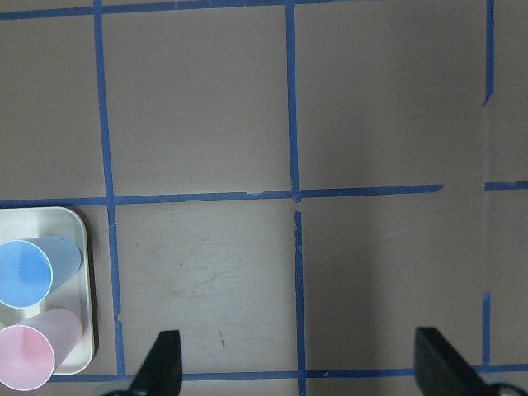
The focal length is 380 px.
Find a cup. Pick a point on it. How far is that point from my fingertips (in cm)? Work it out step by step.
Where the fingertips would meet: pixel (295, 336), depth ≈ 16.0 cm
Cup: pixel (35, 264), depth ≈ 48.2 cm
Forward = object depth - fingertip depth = 48.2 - 16.0 = 32.2 cm
Right of the fingertips ≈ -30.3 cm
Down from the fingertips ≈ 2.5 cm
Total distance = √(forward² + right² + down²) = √(32.2² + (-30.3)² + 2.5²) = 44.3 cm
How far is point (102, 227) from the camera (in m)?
0.499
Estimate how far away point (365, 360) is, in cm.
50.4
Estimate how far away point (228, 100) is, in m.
0.482
